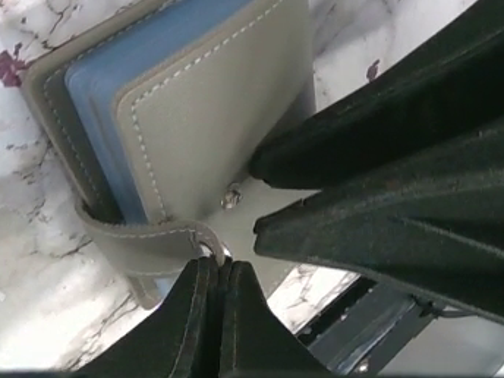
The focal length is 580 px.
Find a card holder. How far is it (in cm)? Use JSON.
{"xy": [157, 104], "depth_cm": 13.0}
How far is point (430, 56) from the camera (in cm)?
14.8
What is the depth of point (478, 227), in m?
0.139
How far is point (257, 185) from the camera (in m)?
0.176
